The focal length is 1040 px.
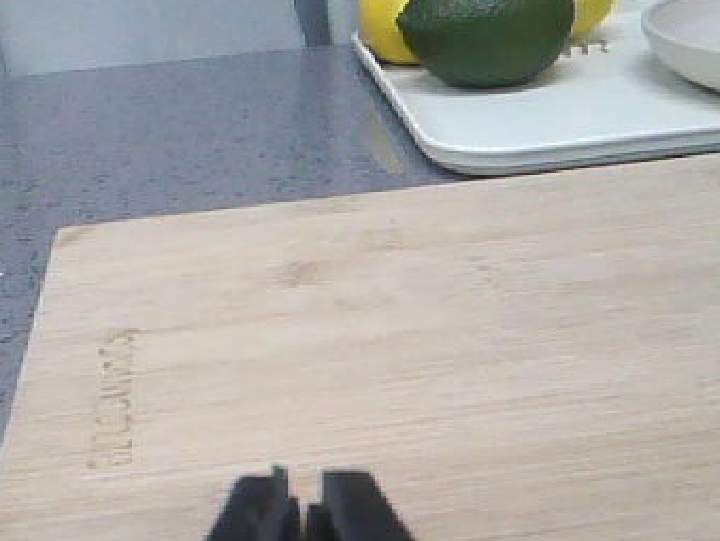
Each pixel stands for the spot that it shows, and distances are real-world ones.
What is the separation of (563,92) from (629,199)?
0.18 m

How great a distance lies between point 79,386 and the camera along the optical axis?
0.868ft

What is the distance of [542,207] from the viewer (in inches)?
14.28

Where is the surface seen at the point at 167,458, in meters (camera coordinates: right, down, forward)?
(-0.044, 0.043, 0.233)

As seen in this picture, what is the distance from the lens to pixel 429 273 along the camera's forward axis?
0.32 m

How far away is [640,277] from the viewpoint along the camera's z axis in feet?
1.01

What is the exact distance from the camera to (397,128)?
499mm

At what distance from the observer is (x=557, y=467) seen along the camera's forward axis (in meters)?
0.23

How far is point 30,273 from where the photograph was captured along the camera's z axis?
371mm

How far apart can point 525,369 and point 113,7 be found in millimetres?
461

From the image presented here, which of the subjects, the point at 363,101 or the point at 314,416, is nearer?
the point at 314,416

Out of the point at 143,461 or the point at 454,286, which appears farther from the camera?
the point at 454,286

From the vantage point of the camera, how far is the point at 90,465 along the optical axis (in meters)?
0.23

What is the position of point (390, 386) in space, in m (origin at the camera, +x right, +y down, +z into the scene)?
(0.008, 0.029, 0.259)

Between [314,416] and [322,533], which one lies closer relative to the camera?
[322,533]

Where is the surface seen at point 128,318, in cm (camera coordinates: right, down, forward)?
(-6.7, 1.4, 29.8)

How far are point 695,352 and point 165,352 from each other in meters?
0.14

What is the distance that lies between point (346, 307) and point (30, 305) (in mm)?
117

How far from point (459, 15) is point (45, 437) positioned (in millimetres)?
335

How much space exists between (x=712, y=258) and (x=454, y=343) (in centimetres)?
9.3

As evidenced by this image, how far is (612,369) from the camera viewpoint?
0.860 ft

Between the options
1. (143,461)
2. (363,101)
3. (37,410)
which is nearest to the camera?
(143,461)

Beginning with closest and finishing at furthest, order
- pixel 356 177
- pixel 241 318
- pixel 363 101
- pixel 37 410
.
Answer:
pixel 37 410 < pixel 241 318 < pixel 356 177 < pixel 363 101
